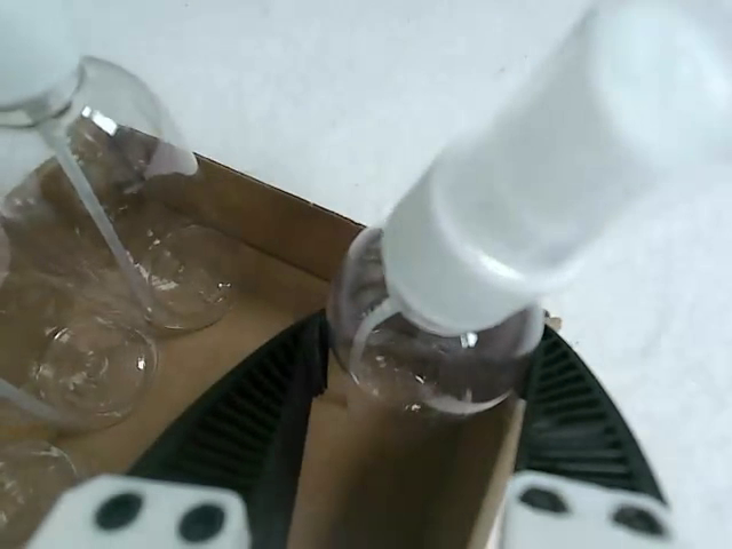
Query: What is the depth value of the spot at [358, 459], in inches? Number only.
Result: 6.8
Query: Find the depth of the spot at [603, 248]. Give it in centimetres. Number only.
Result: 20.9
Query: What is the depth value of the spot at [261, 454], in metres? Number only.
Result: 0.091
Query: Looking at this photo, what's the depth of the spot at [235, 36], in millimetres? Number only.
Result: 252
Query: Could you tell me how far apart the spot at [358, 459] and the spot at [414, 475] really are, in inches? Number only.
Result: 0.8
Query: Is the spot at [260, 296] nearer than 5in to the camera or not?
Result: no
